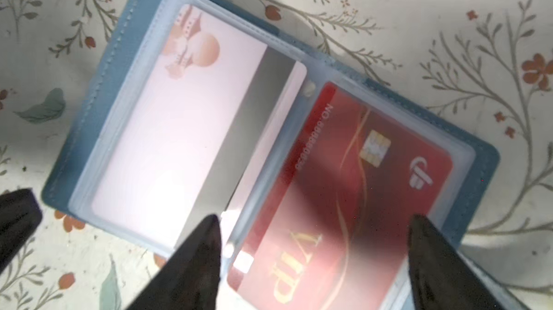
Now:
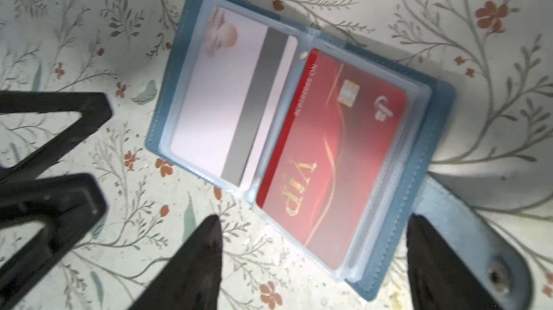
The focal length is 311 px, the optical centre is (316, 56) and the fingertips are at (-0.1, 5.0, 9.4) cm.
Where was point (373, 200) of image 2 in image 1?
[395, 288]
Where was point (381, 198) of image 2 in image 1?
[405, 284]
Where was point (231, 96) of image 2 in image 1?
[200, 132]
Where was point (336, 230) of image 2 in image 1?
out of view
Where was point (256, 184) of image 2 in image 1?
[231, 255]
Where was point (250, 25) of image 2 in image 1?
[240, 39]
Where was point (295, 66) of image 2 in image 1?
[300, 102]
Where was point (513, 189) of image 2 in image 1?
[543, 265]
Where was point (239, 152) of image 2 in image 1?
[208, 208]
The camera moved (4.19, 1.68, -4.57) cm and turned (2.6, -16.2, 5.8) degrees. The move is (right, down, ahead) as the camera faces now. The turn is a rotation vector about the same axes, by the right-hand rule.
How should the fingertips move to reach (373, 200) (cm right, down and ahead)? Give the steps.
In image 1: (395, 288)
Lens distortion: small
With the camera's turn undone = (395, 288) rotated by (-2.6, 16.2, -5.8) degrees = (534, 330)
Disparity in x = 534 - 373 = 161 px
Pixels from centre = 534 - 316 = 218 px
Depth = (focal length · move right - pixels from centre · move ahead) / disparity = (311 · 4.19 - 218 · (-4.57)) / 161 = (1303.09 - (-996.26)) / 161 = 2299.35 / 161 = 14.3 cm
Right of the camera ≈ 2.6 cm
Down from the camera ≈ 6.2 cm
Offset = (right, down, depth) - fingertips = (2.6, 6.2, 14.3) - (-0.1, 5.0, 9.4) = (2.7, 1.2, 4.9) cm
Between the fingers? no
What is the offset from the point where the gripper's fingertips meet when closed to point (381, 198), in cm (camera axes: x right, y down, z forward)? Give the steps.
In image 1: (405, 284)
Lens distortion: small
With the camera's turn undone = (405, 284) rotated by (-2.6, 16.2, -5.8) degrees = (547, 327)
Disparity in x = 547 - 381 = 166 px
Pixels from centre = 547 - 316 = 231 px
Depth = (focal length · move right - pixels from centre · move ahead) / disparity = (311 · 4.19 - 231 · (-4.57)) / 166 = (1303.09 - (-1055.67)) / 166 = 2358.76 / 166 = 14.2 cm
Right of the camera ≈ 2.9 cm
Down from the camera ≈ 6.1 cm
Offset = (right, down, depth) - fingertips = (2.9, 6.1, 14.2) - (-0.1, 5.0, 9.4) = (3.0, 1.1, 4.8) cm
Between the fingers? no
